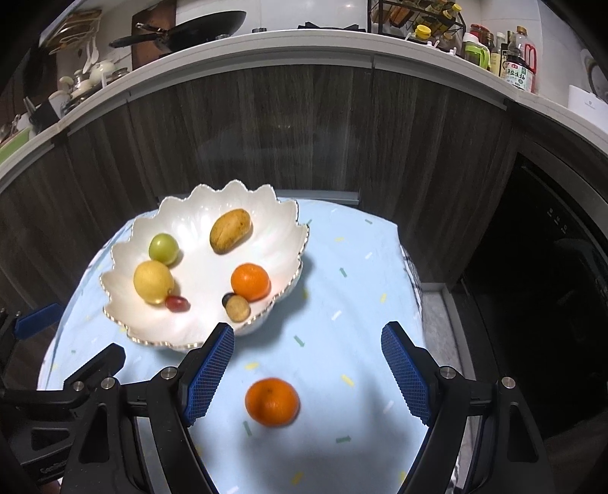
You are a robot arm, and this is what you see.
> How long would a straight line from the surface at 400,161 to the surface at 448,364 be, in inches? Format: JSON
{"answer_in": 26.1}
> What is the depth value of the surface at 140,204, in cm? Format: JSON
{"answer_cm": 59.4}
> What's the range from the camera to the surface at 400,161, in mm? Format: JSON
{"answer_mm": 481}
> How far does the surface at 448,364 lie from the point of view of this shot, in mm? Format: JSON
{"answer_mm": 642}
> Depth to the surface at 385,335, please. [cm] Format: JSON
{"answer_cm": 10.9}
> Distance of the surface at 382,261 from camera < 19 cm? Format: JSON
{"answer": false}
